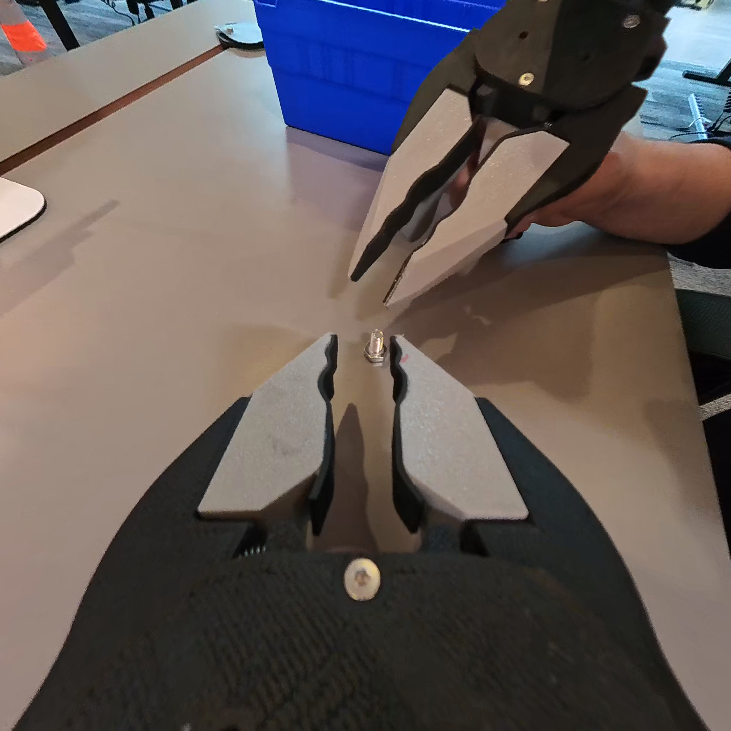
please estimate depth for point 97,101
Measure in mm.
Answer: about 355 mm
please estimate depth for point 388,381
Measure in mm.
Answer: about 193 mm
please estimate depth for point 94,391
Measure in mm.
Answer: about 181 mm
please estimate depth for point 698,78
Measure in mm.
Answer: about 2462 mm
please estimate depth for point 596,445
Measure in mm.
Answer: about 178 mm
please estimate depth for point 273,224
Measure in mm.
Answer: about 263 mm
